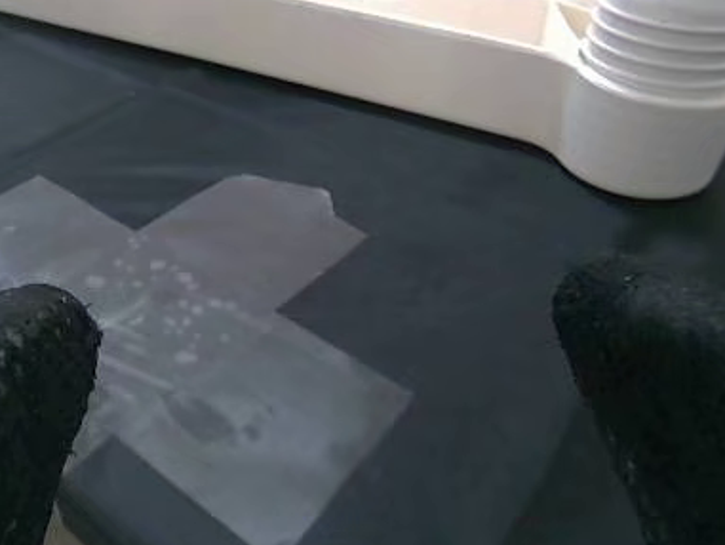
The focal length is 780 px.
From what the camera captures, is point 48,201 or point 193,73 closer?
point 48,201

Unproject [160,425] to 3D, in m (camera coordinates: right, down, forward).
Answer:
(-0.043, 0.032, 0.157)

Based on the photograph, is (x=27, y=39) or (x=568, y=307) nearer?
(x=568, y=307)

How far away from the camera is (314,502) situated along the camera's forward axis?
0.146 metres

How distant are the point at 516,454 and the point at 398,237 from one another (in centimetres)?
7.3

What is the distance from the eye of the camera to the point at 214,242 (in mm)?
204

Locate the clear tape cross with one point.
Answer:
[164,355]

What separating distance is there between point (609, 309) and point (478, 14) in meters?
0.208

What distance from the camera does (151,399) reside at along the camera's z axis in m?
0.162

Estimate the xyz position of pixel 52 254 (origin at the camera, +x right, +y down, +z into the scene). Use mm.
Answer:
(-83, -5, 196)

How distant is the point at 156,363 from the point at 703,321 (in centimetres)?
12.3

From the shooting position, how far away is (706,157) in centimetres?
22.4

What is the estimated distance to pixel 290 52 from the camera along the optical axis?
0.887 feet

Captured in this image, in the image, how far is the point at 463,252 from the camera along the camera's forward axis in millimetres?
206

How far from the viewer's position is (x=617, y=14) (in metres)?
0.212

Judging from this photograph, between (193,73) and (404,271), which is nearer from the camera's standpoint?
(404,271)

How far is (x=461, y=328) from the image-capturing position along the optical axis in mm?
184
